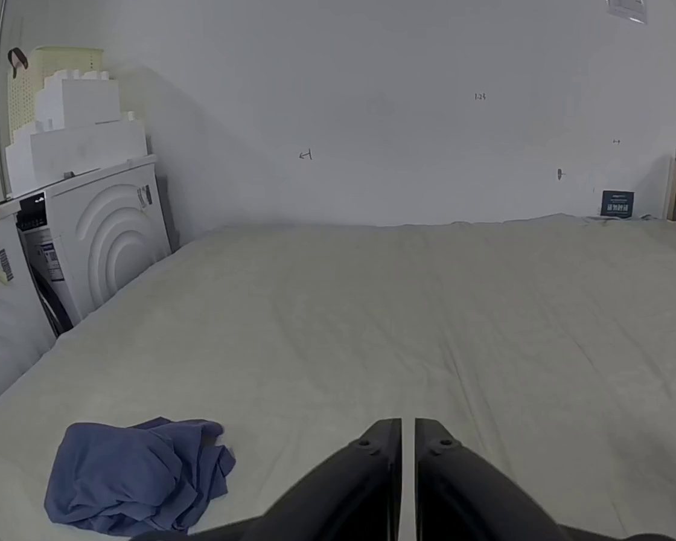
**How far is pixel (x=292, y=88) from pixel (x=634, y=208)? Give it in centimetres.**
About 151.7cm.

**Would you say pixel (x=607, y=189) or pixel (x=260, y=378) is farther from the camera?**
Pixel (x=607, y=189).

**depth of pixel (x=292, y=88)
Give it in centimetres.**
About 115.2cm.

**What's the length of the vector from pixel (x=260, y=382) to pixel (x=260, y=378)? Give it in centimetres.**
About 0.8cm.

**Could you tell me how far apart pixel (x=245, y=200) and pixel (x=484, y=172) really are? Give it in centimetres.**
About 93.4cm.

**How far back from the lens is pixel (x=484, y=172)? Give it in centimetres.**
About 116.7cm.

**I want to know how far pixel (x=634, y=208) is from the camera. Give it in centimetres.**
About 109.1cm.

